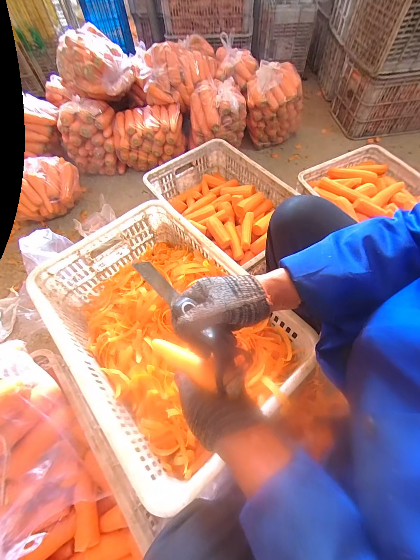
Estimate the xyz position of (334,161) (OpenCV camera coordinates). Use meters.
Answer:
(0.421, -0.399, 0.823)

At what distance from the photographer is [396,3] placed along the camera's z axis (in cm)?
87.8

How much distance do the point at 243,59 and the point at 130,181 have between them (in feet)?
2.75

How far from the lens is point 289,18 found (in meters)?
1.62

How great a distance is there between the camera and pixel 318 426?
632mm

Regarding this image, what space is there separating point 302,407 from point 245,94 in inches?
53.67

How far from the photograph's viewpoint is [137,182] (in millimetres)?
1306

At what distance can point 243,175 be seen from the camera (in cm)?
93.7

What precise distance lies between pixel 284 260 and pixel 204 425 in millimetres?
231

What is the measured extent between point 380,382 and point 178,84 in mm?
1417

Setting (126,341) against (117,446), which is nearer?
(117,446)

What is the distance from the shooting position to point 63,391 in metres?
0.50

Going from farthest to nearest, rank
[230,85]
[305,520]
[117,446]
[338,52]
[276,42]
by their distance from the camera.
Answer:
[276,42] > [338,52] > [230,85] > [117,446] > [305,520]

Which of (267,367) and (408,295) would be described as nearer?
(408,295)

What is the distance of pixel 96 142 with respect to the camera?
46.62 inches

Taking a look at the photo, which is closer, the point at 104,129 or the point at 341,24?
the point at 104,129

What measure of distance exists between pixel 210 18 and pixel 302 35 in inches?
24.20

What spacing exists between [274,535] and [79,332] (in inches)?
24.05

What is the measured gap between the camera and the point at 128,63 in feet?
3.98

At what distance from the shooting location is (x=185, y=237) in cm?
71.8

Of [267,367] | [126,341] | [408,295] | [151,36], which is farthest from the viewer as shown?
[151,36]

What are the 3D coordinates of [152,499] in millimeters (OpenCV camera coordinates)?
(-92, 351, 389)

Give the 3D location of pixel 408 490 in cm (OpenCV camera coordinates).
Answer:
(13.5, 14.3, 16.5)
